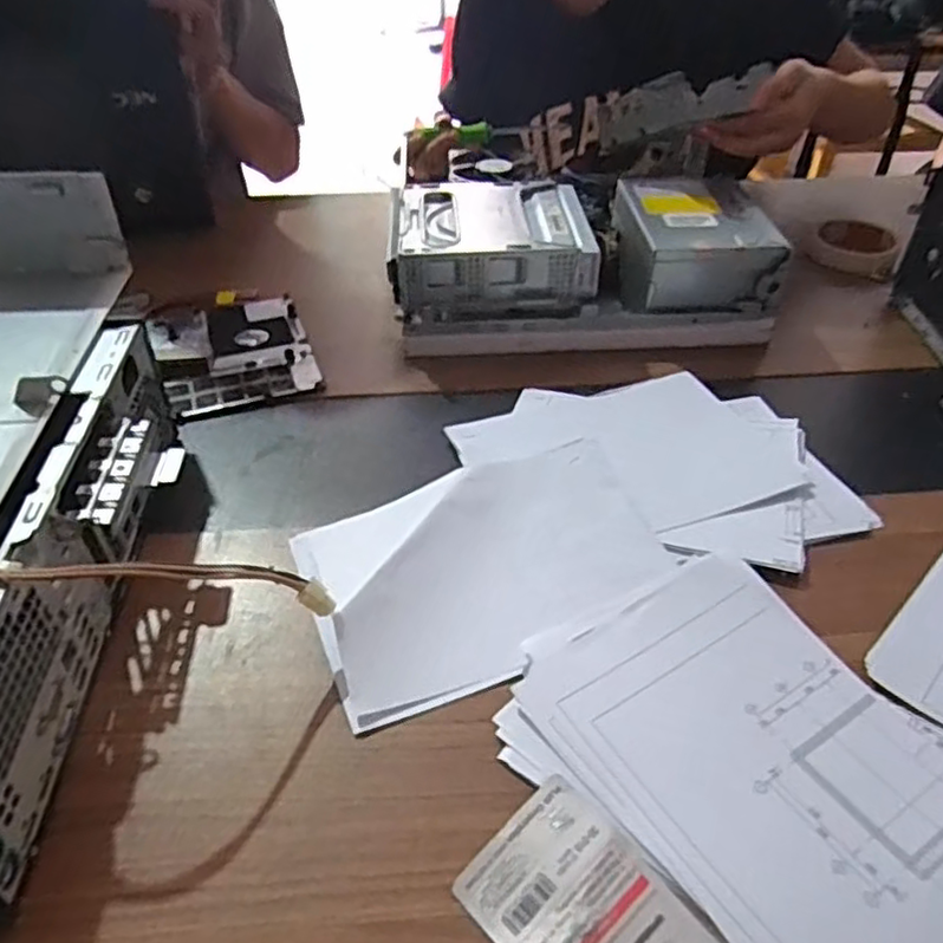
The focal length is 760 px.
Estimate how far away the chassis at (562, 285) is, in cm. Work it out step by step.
Edges: (389, 272), (790, 257)
Real span ≈ 36.0 cm
Apparent span = √((790 - 389)² + (272 - 257)²) = 401 px
Depth = focal length × real span / apparent span = 760 × 36.0 / 401 = 68.2 cm
